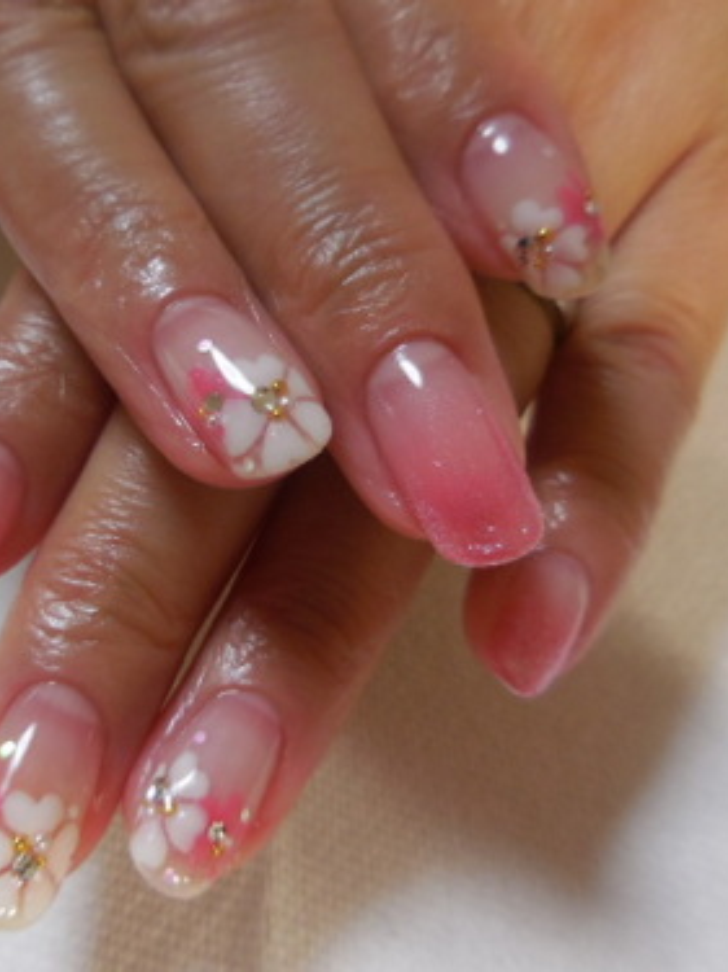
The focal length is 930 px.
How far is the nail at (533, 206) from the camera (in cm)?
10.2
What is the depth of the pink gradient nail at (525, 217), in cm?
10.2
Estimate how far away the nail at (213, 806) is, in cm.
9.4
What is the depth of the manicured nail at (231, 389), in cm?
9.5
